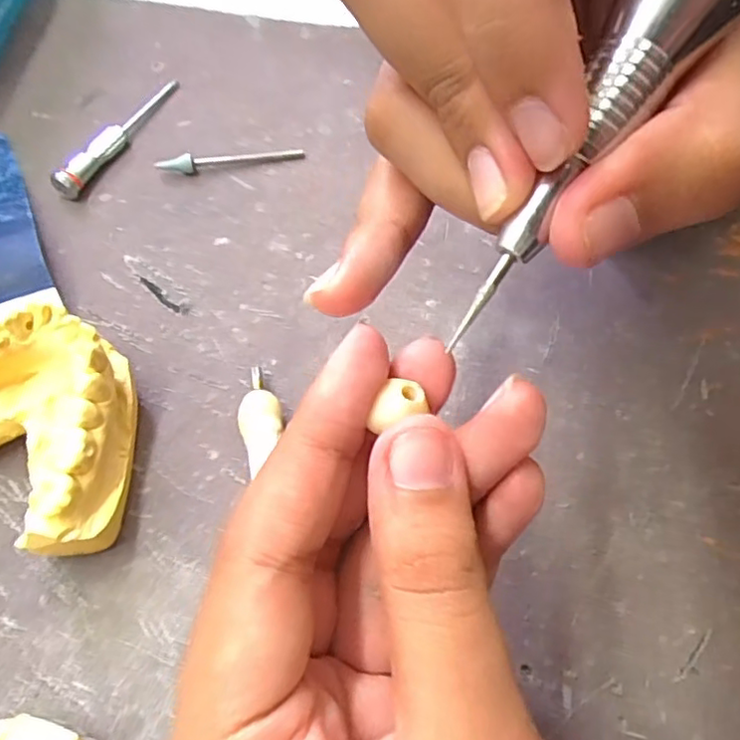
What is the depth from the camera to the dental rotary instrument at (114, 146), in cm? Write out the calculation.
Edges: (60, 194), (175, 80)
True size across the view ~ 5.5 cm
Size in pixels = sqrt((175 - 60)**2 + (194 - 80)**2) = 162 px
Focal length ~ 630 px
Distance = focal length * true size / size in pixels = 630 * 5.5 / 162 = 21.4 cm
